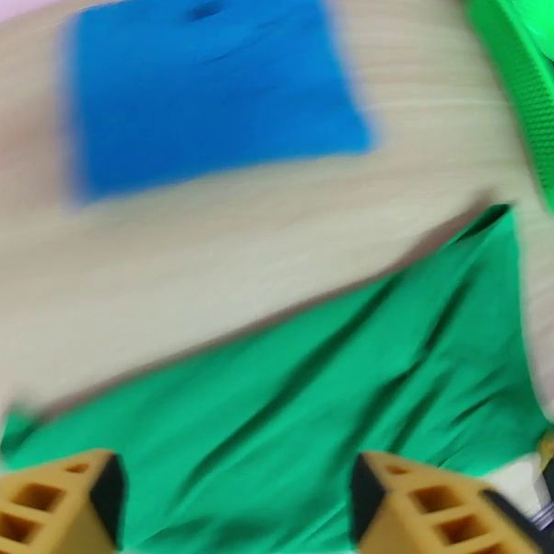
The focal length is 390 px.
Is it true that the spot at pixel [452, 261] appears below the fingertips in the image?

No.

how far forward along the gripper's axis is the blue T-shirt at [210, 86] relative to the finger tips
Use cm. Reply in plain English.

Ignoring sideways offset, the blue T-shirt is ahead of the fingertips along the approach axis by 25.5 cm.

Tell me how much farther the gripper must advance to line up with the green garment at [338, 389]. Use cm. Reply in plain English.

The approach-axis offset between the TCP and the green garment is 15.4 cm.

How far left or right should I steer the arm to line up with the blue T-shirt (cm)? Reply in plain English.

The off-center distance of the blue T-shirt from the gripper centerline is 1.8 cm left.

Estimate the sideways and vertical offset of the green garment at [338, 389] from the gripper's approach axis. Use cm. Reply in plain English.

The alignment correction needed for the green garment at [338, 389] in the tool frame is 8.0 cm right and 11.8 cm down.

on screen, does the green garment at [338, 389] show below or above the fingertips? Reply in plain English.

In the photo, the green garment at [338, 389] is above the fingertips.

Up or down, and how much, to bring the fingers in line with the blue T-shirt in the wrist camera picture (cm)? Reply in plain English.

In end-effector coordinates, the vertical delta from the gripper's pointing axis to the blue T-shirt is 9.4 cm up.

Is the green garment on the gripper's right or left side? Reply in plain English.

The lateral correction needed for the green garment is to the right.

